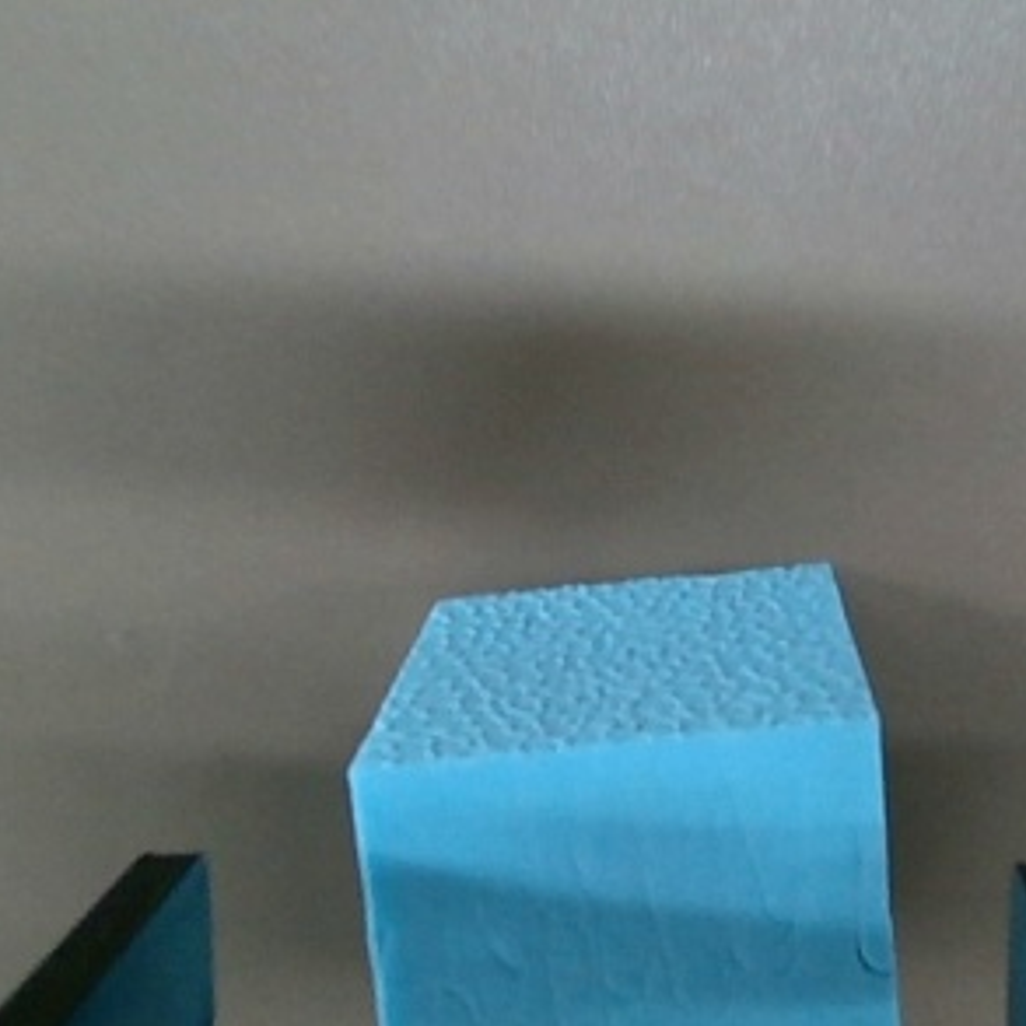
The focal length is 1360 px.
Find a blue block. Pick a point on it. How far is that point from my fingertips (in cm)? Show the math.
Where the fingertips would meet: at (615, 889), depth ≈ 16.4 cm
Blue block: at (614, 782), depth ≈ 15.2 cm
Forward = object depth − fingertip depth = 15.2 − 16.4 = -1.2 cm
Right of the fingertips ≈ 0.1 cm
Down from the fingertips ≈ -1.7 cm
Total distance = √(forward² + right² + down²) = √((-1.2)² + 0.1² + (-1.7)²) = 2.1 cm
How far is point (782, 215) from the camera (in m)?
0.19
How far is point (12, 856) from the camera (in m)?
0.21
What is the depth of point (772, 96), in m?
0.19
